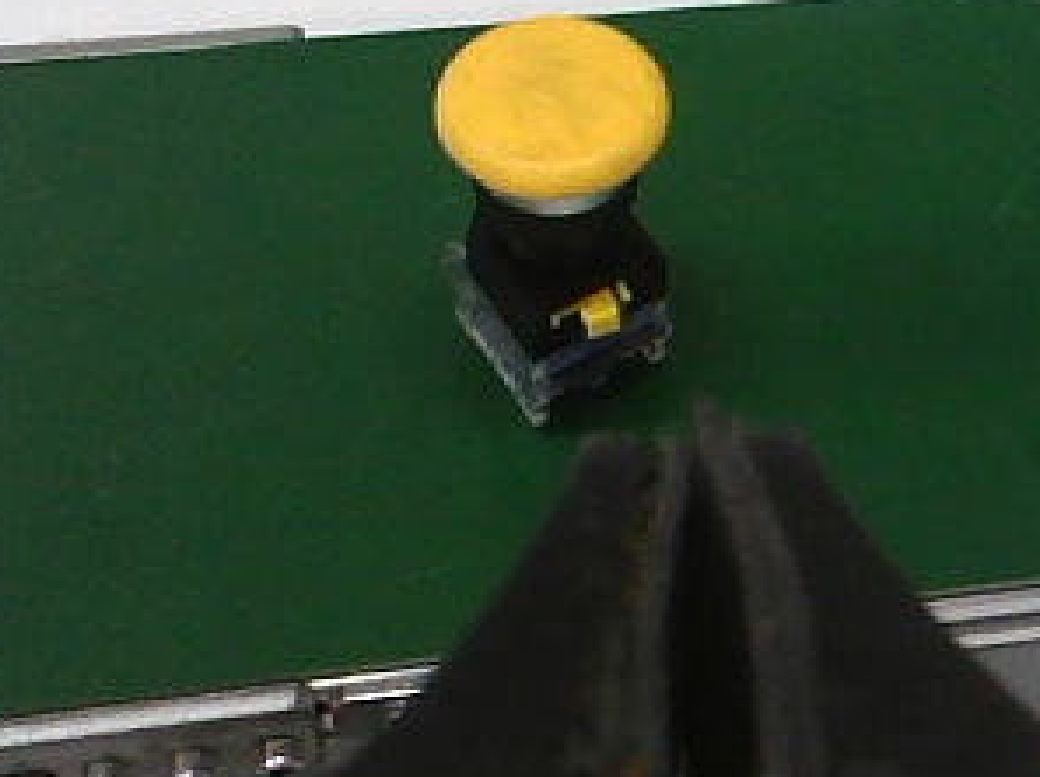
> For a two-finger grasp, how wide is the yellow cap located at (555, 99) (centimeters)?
About 3.7 centimeters across.
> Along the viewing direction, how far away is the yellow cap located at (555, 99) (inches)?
I'd estimate 10.8 inches.
